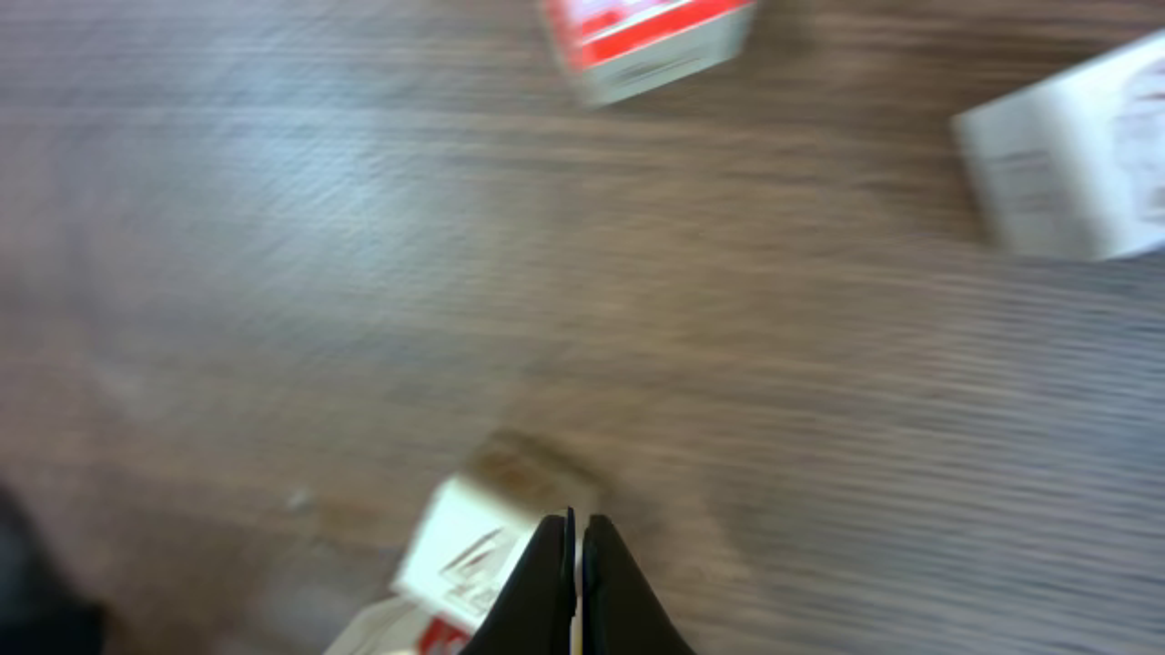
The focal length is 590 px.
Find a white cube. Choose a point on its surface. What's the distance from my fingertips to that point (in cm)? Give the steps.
Where the fingertips would meet: pixel (575, 542), depth ≈ 9.5 cm
White cube: pixel (1062, 142), depth ≈ 9.2 cm
Ahead = object depth - fingertip depth = 9.2 - 9.5 = -0.3 cm
Right of the fingertips ≈ 7.7 cm
Down from the fingertips ≈ -6.4 cm
Total distance = sqrt(ahead^2 + right^2 + down^2) = sqrt((-0.3)^2 + 7.7^2 + (-6.4)^2) = 10.0 cm
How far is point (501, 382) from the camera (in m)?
0.145
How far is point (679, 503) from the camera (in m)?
0.143
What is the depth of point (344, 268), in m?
0.147
